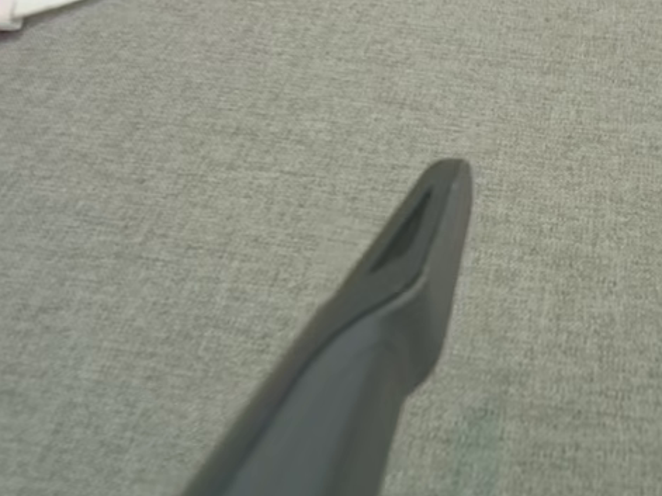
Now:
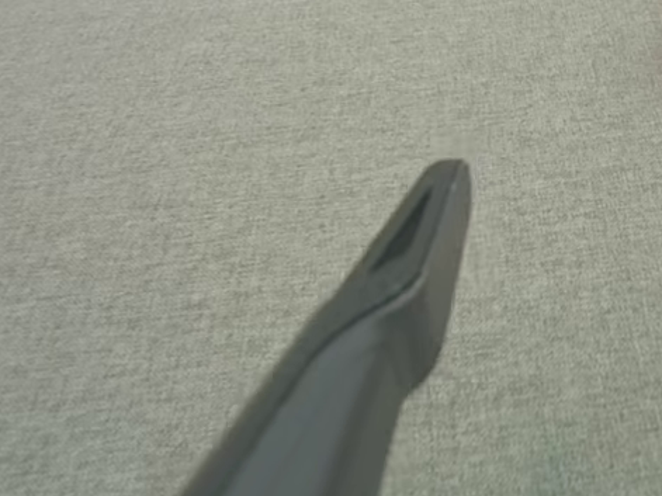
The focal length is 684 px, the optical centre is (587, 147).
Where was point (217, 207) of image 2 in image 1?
[462, 121]
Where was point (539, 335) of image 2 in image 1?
out of view
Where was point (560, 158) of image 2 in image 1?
out of view
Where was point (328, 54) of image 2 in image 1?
out of view
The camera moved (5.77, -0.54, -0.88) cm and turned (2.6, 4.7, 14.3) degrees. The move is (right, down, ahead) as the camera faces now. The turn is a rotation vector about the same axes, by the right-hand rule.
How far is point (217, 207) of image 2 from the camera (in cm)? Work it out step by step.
In image 1: (462, 121)
Lens distortion: small
Without the rotation = (462, 121) rotated by (-2.6, -4.7, -14.3) degrees = (405, 191)
Disparity in x = 405 - 217 = 188 px
Pixels from centre = 405 - 587 = -182 px
Depth = (focal length * move right - pixels from centre * move ahead) / disparity = (684 * 5.77 - (-182) * (-0.88)) / 188 = (3946.68 - 160.16) / 188 = 3786.52 / 188 = 20.1 cm
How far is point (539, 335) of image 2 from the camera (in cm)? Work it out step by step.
In image 1: out of view, so can't triangulate
Depth by eye: about 16.7 cm
